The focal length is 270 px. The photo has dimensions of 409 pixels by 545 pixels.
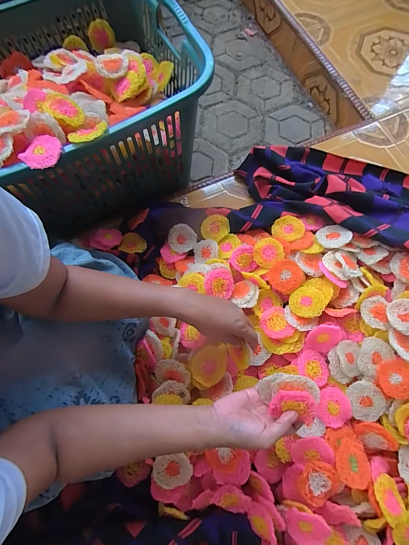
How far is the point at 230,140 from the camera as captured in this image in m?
0.82

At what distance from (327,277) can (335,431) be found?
0.27 metres

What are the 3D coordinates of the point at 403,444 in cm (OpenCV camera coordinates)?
(33.5, 28.9, 44.9)

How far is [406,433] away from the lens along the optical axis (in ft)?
1.48

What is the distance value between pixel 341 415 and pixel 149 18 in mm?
889

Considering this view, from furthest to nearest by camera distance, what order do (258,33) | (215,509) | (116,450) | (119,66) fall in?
1. (258,33)
2. (119,66)
3. (215,509)
4. (116,450)

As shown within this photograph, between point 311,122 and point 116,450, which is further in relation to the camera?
point 311,122

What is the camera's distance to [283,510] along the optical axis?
42.9cm

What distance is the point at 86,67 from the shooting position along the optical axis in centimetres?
53.9

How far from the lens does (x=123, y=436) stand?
1.158 feet

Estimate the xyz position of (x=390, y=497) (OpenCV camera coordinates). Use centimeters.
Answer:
(29.0, 35.1, 41.6)

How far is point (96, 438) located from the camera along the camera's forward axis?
1.143 ft

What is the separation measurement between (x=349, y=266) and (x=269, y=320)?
19.1cm

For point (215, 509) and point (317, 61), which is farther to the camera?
point (317, 61)

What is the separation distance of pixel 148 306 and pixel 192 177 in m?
0.51

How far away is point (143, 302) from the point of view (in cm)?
39.9

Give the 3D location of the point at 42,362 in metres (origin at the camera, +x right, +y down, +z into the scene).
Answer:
(-0.243, 0.135, 0.402)

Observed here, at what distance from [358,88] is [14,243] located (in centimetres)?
93.7

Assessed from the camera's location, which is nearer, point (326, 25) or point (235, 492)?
point (235, 492)

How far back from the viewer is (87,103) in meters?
0.50

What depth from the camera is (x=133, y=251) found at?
592 mm

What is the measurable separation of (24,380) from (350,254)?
61.3cm

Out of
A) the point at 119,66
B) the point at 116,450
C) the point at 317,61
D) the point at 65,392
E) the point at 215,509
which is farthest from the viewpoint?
the point at 317,61
